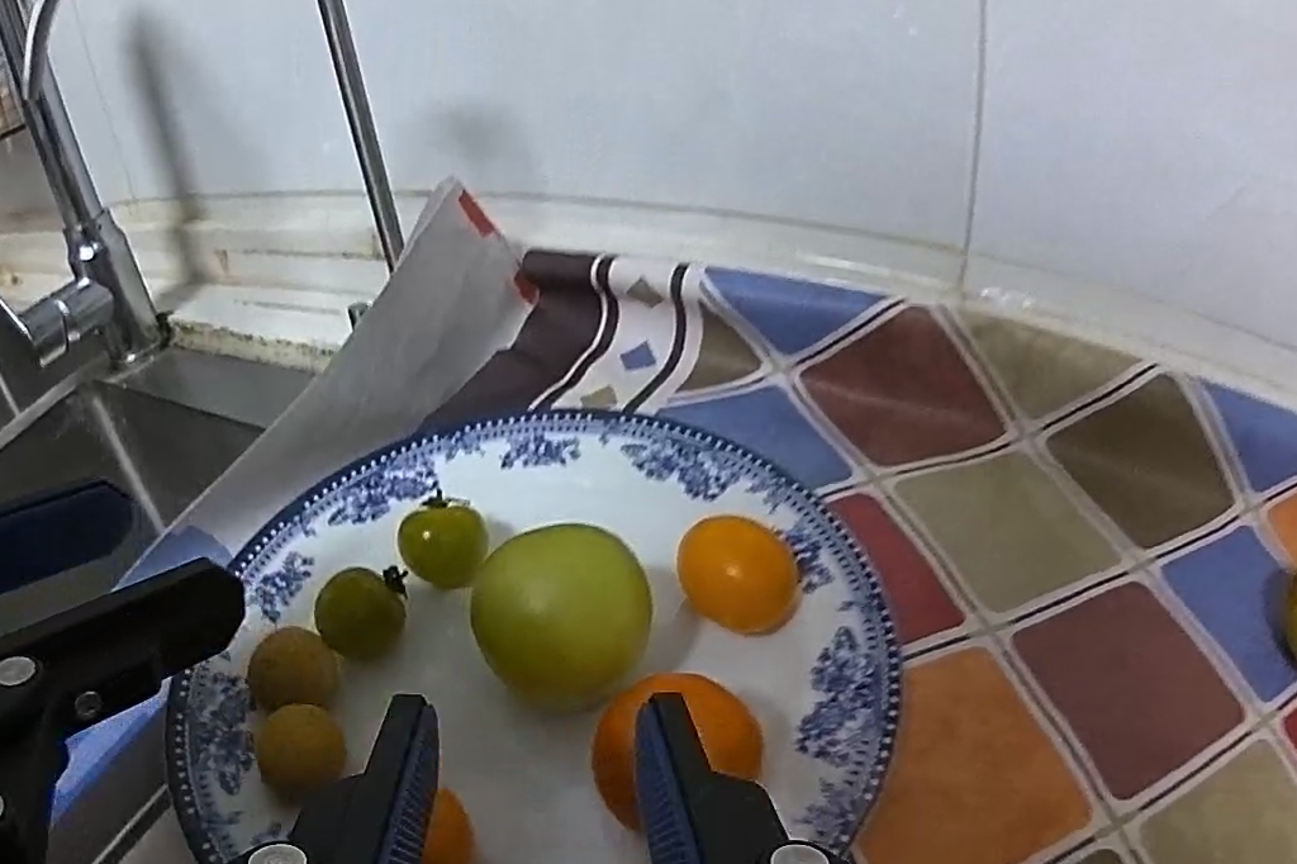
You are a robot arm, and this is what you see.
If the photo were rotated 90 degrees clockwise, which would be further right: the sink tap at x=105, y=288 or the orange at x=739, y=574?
The sink tap
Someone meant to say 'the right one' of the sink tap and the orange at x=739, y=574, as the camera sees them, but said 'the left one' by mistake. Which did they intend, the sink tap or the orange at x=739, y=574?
The orange
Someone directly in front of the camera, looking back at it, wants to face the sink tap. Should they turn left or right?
Right
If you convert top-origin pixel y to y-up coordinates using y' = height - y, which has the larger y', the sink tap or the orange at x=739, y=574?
The sink tap
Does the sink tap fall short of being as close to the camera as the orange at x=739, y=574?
Yes
